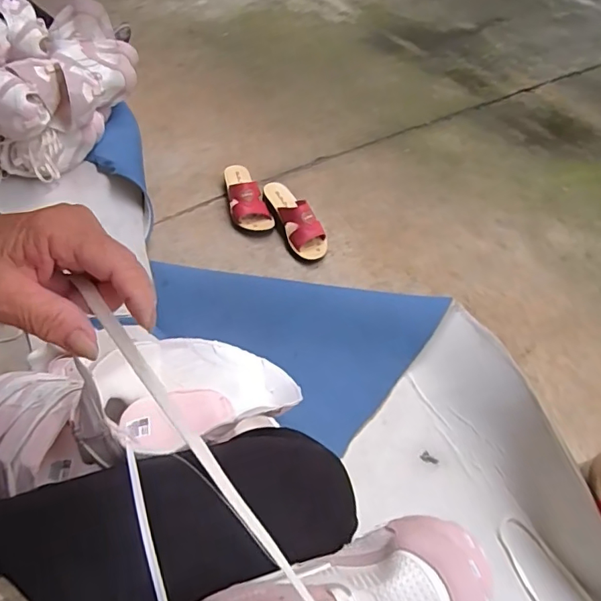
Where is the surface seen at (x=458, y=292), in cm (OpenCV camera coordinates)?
(32.0, -2.4, 106.6)

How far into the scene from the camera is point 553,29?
1.913 meters

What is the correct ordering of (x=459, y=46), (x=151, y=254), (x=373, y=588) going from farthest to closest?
(x=459, y=46) → (x=151, y=254) → (x=373, y=588)

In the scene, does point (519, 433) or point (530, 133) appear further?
point (530, 133)

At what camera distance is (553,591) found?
771 millimetres

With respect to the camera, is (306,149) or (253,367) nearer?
(253,367)

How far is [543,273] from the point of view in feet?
3.710

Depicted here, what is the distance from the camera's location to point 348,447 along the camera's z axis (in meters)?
0.848

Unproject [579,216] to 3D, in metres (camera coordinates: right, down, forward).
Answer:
(0.664, -0.210, 1.255)

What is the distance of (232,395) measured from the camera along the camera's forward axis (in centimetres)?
57.9

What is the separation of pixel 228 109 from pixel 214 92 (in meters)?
0.094

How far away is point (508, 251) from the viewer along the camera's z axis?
1.156 m

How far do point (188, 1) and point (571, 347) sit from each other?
1752mm

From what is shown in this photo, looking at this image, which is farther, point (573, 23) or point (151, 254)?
point (573, 23)

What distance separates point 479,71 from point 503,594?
1.520 meters

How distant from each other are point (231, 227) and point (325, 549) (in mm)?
810

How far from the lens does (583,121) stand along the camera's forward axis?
60.84 inches

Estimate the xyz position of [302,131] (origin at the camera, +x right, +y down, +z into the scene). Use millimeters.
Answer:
(2, -479, 1350)

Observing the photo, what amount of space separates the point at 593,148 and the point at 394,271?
0.821 meters

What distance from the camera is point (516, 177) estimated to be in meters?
1.328

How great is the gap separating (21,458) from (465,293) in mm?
860

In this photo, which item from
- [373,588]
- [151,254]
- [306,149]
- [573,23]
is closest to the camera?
[373,588]

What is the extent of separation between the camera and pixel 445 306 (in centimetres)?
95.3
